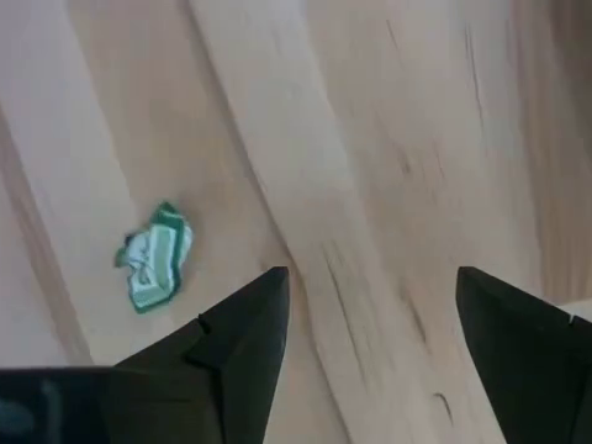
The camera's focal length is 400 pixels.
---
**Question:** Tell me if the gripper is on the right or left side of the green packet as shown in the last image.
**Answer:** Right

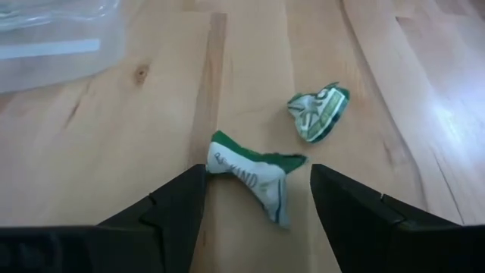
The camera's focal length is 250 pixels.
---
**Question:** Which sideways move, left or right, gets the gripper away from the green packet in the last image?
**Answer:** Left

